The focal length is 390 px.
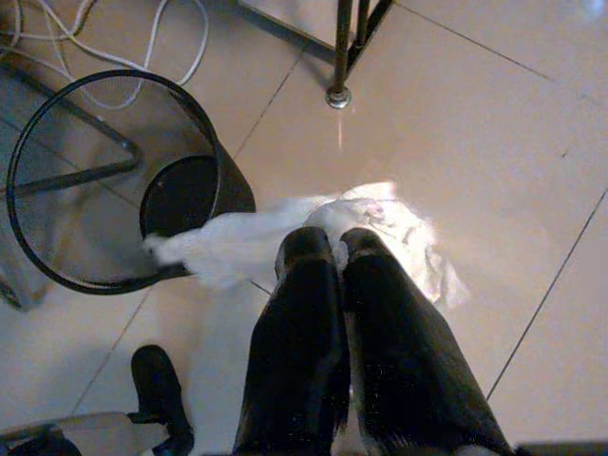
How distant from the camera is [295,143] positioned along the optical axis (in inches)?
27.47

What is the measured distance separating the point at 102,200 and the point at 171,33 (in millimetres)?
359

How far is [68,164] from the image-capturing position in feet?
1.92

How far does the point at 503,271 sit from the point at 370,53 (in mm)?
456

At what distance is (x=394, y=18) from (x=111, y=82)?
0.53 m

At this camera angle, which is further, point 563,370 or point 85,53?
point 85,53

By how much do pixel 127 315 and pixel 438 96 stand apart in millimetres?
688

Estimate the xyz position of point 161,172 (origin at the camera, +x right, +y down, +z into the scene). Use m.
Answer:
(-0.268, -0.097, 0.710)

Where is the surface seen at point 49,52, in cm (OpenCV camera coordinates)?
(-53.0, -35.8, 78.6)

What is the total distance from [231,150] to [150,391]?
0.44 m

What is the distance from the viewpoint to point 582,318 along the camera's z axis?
0.62 metres

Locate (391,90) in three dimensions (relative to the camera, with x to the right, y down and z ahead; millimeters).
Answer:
(160, -245, 695)

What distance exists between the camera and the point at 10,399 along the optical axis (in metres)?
0.68

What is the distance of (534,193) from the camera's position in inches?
25.76

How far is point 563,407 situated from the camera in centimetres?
59.9

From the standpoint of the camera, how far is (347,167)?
68.4cm

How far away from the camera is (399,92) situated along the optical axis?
0.69 meters

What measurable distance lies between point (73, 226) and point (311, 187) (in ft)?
1.29

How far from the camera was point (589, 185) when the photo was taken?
2.096 feet
